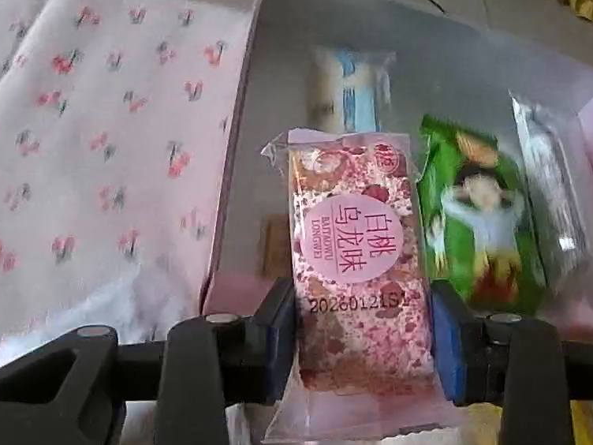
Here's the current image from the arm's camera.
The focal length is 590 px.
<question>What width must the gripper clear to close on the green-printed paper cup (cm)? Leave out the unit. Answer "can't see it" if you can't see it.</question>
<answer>can't see it</answer>
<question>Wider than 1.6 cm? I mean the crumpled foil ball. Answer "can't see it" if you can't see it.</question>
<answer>can't see it</answer>
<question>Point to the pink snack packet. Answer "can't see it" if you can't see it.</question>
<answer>(359, 252)</answer>
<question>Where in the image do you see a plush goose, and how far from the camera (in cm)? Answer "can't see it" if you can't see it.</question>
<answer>can't see it</answer>
